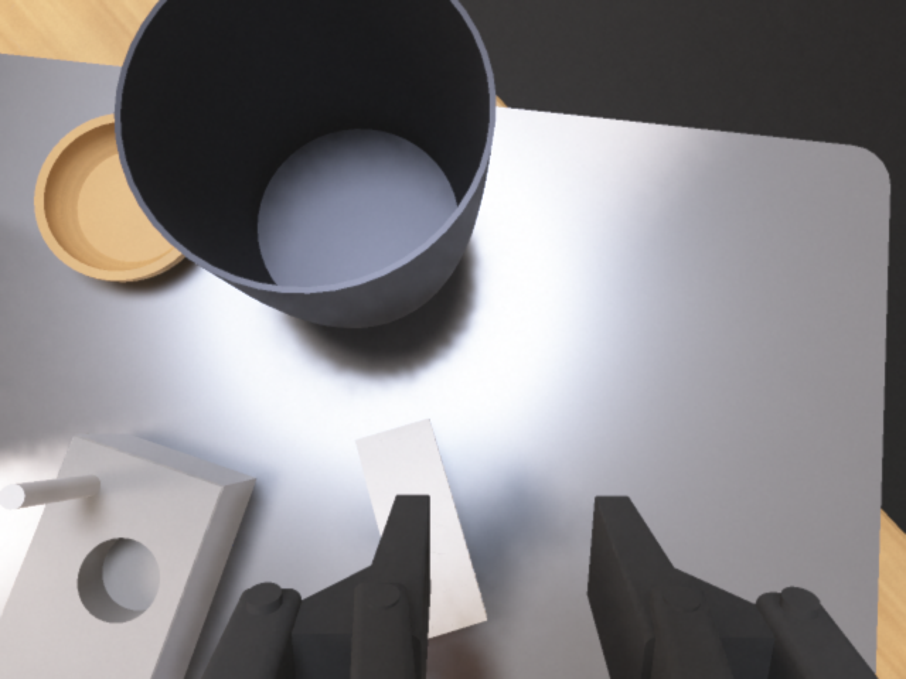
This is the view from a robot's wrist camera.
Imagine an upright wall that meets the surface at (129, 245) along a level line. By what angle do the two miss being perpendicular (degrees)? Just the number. 0
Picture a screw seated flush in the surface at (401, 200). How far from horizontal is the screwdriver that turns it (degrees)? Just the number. 90
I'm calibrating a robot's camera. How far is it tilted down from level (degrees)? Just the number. 82
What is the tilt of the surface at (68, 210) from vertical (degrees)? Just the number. 48
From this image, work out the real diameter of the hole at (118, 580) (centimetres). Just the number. 2.3
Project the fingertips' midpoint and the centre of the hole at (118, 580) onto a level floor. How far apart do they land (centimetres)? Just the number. 10.6
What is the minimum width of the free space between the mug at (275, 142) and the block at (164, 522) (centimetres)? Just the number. 5.2
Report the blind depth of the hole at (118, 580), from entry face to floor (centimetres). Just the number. 1.4
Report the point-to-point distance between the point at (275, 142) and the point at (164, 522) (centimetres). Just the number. 12.4
